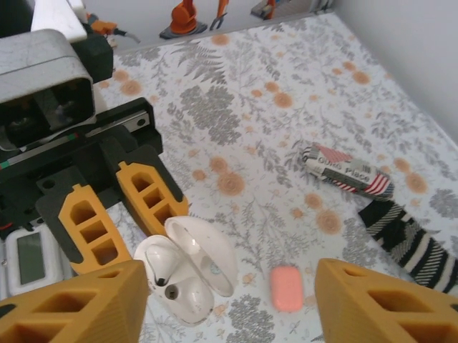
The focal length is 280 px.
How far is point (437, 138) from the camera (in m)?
0.566
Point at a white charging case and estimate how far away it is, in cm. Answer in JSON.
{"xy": [182, 286], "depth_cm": 13.5}
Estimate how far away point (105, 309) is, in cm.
6.5
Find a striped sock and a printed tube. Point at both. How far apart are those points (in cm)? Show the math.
Striped sock: at (408, 236), depth ≈ 45.0 cm
Printed tube: at (344, 171), depth ≈ 47.0 cm
Gap across the image ≈ 14.1 cm
Depth gap = 47.0 - 45.0 = 2.0 cm
Total distance = √(gap across the image² + depth gap²) = √(14.1² + 2.0²) = 14.2 cm
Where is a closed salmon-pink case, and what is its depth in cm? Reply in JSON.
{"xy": [288, 288], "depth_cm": 39.0}
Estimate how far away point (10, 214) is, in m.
0.157
